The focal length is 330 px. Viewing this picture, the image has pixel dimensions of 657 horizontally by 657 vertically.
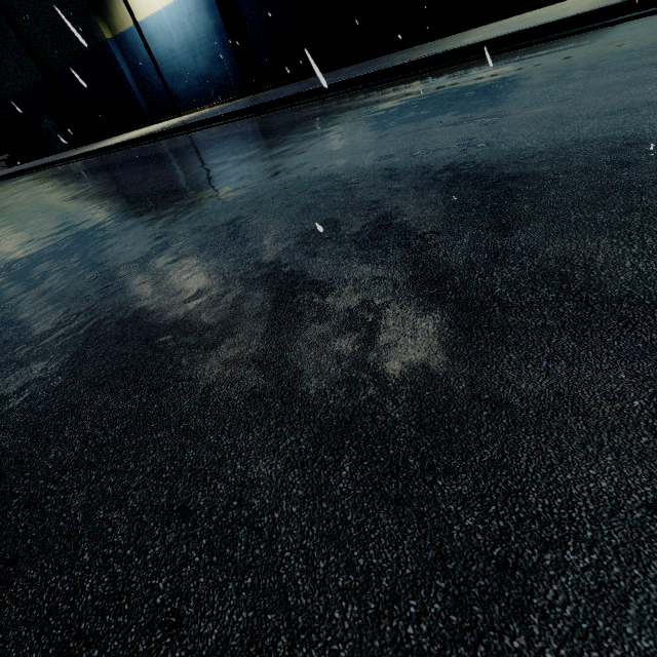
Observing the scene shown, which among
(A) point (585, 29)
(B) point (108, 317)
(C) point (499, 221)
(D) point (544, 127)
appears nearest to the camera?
(C) point (499, 221)

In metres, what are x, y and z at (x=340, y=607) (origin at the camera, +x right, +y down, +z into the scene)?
(0.03, 0.72, 0.85)

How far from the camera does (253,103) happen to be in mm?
12180

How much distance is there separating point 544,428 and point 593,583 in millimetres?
404

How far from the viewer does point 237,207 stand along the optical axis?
12.2 feet

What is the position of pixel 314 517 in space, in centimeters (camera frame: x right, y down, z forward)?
(-4, 60, 103)

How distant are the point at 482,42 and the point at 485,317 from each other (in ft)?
30.3

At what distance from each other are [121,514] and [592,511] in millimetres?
1518

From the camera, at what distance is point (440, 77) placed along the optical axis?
6.93 metres

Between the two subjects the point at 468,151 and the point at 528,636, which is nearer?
the point at 528,636

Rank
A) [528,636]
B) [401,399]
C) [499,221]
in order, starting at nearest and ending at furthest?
[528,636], [401,399], [499,221]

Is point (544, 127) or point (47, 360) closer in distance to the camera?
point (47, 360)

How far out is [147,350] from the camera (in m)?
2.00

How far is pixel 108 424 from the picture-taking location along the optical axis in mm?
1602

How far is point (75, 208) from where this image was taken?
21.4ft

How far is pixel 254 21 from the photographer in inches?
699

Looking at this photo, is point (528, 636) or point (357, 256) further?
point (357, 256)

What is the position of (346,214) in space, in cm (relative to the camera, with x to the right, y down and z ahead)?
(15, -97, 278)

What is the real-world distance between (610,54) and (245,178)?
5.34m

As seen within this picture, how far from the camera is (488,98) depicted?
452 cm

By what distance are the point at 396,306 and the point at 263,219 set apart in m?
2.06

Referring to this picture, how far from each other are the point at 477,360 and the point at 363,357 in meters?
0.47

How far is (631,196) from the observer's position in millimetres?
1888
